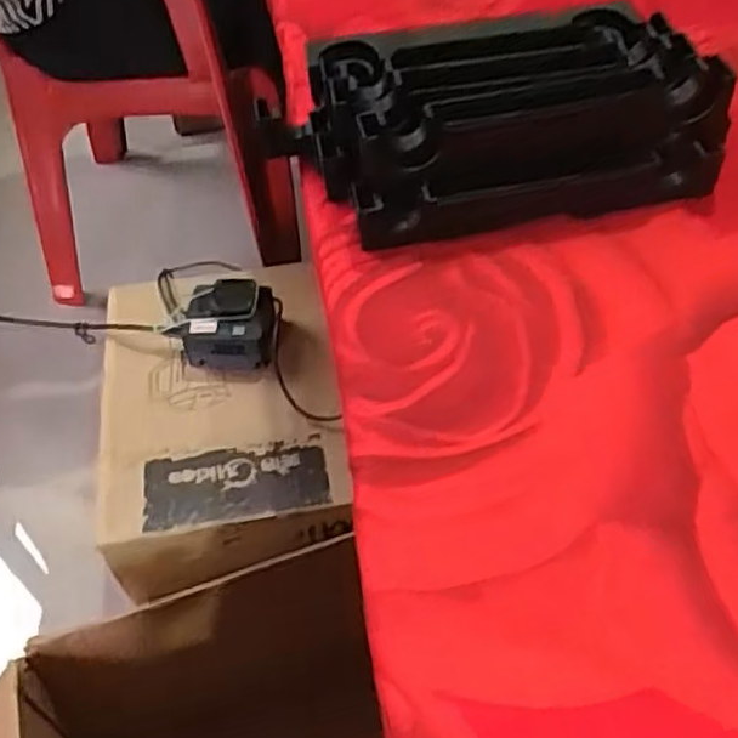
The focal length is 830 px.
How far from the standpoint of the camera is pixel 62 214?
1160 millimetres

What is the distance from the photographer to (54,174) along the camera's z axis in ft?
3.652

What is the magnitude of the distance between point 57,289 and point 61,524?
23.72 inches

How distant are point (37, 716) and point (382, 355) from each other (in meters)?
0.414

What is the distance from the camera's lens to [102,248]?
4.883 feet

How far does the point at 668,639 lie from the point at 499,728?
7.1cm

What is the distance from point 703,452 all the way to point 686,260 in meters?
0.123

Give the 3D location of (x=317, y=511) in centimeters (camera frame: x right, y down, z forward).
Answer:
(-4.4, 12.3, 71.6)

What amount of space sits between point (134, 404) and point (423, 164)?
0.473 metres

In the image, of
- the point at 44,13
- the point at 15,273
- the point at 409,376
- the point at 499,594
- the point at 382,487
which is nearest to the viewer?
the point at 499,594

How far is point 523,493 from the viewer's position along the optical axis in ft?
1.132

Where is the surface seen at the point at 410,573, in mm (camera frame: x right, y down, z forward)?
(17, 81, 326)

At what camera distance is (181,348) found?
83.6 centimetres

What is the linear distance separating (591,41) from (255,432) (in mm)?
451

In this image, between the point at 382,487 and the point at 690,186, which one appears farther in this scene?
the point at 690,186

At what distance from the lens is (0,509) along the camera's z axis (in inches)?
60.51

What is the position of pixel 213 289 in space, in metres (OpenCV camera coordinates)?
(-0.155, -0.079, 0.826)

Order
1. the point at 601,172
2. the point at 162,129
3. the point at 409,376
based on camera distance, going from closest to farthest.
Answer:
the point at 409,376
the point at 601,172
the point at 162,129

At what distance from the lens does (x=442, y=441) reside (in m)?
0.368

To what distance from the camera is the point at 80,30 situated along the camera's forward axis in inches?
36.54

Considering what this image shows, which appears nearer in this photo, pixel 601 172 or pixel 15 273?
pixel 601 172

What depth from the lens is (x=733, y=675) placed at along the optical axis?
29.2 centimetres

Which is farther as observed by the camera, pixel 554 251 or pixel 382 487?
pixel 554 251
